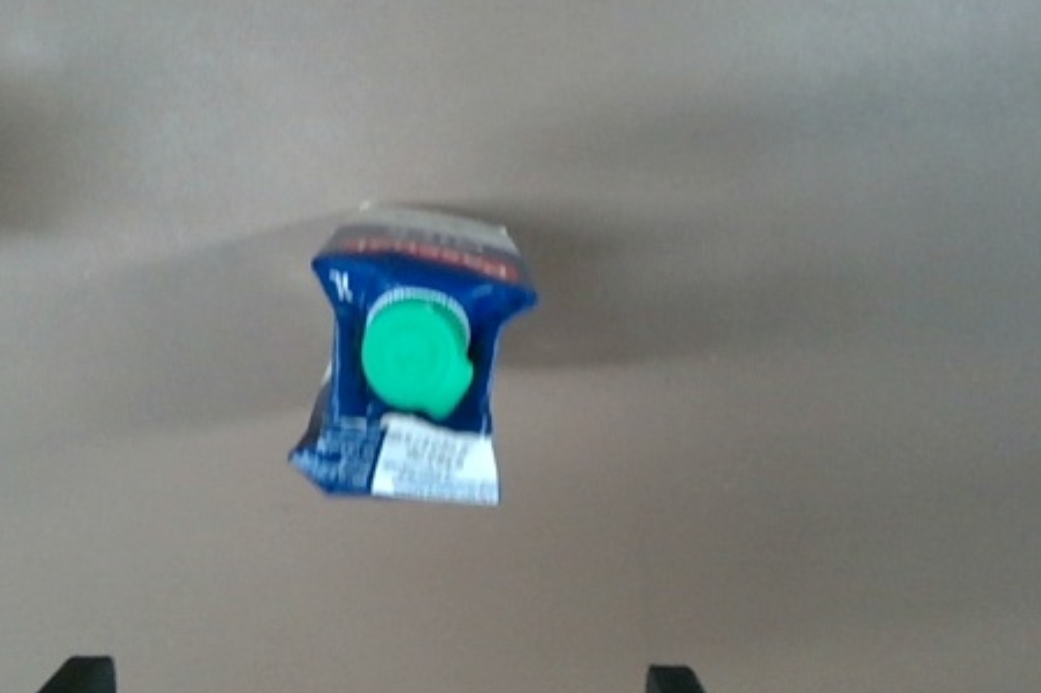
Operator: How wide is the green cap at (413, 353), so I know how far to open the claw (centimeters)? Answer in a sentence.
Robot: The real width of the green cap at (413, 353) is roughly 3.1 centimeters.
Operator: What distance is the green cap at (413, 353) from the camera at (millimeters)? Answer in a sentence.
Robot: The range from the camera to the green cap at (413, 353) is 262 millimeters.
